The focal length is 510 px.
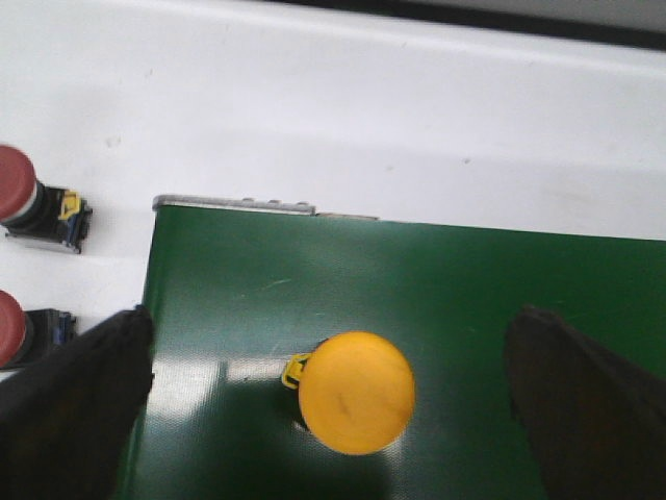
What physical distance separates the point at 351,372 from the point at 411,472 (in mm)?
101

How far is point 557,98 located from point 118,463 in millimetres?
369

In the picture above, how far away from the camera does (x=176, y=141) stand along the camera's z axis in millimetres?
331

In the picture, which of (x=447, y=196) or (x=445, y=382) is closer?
(x=445, y=382)

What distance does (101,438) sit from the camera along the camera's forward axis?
90mm

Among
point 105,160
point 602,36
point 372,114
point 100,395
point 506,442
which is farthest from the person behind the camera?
point 602,36

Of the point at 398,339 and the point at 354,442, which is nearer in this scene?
the point at 354,442

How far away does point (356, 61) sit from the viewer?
1.192 feet

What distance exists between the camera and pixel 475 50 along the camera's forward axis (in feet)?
1.237

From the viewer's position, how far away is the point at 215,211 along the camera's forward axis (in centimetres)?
24.8

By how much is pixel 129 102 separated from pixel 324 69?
13.2cm

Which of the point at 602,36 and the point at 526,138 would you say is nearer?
the point at 526,138

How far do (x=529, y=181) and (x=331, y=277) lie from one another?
0.178 metres

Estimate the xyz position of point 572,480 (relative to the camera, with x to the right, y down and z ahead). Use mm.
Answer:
(41, 44, 89)

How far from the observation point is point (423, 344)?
0.242 metres

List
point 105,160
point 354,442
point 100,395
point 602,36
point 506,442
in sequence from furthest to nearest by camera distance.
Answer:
1. point 602,36
2. point 105,160
3. point 506,442
4. point 354,442
5. point 100,395

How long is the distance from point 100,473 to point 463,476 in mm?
181

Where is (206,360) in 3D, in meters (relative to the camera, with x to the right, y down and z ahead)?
(-0.057, 0.060, 0.230)

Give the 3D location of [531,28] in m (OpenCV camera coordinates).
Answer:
(0.150, -0.151, 0.392)

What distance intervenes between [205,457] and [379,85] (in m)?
0.258

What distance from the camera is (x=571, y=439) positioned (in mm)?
89

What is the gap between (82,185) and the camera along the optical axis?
1.035ft

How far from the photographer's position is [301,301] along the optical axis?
24.1 cm
